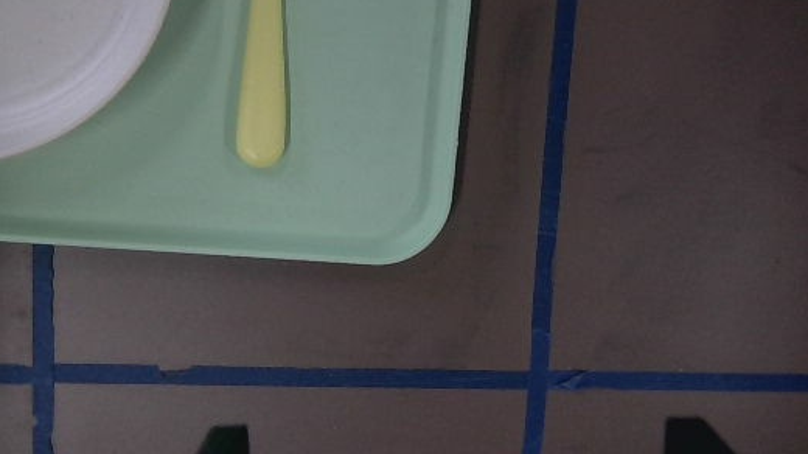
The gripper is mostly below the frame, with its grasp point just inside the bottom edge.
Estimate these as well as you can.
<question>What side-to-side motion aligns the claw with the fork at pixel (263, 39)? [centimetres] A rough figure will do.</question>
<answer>Around 8 centimetres to the left.</answer>
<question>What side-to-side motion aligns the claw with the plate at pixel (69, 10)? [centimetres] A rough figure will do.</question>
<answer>Around 16 centimetres to the left.</answer>
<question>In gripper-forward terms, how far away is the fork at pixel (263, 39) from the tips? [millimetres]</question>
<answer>Around 181 millimetres to go.</answer>
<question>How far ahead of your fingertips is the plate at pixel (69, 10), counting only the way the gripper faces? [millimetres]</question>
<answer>Around 177 millimetres to go.</answer>
